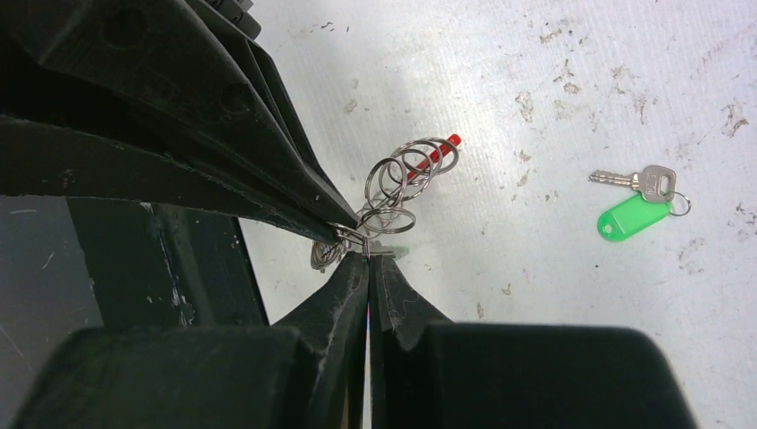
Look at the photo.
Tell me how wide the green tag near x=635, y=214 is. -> About 2.3 cm, judging by the image.
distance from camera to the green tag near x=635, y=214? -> 25.9 cm from the camera.
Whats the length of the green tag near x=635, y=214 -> 4.0 cm, roughly.
